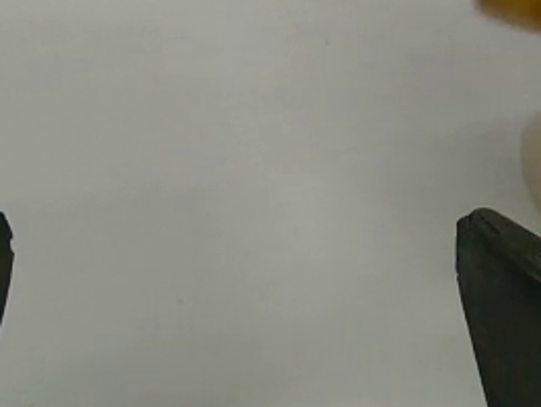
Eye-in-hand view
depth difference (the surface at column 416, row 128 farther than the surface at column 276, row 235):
11 cm
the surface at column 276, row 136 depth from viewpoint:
57 cm
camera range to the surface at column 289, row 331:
49 cm
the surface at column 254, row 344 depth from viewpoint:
48 cm
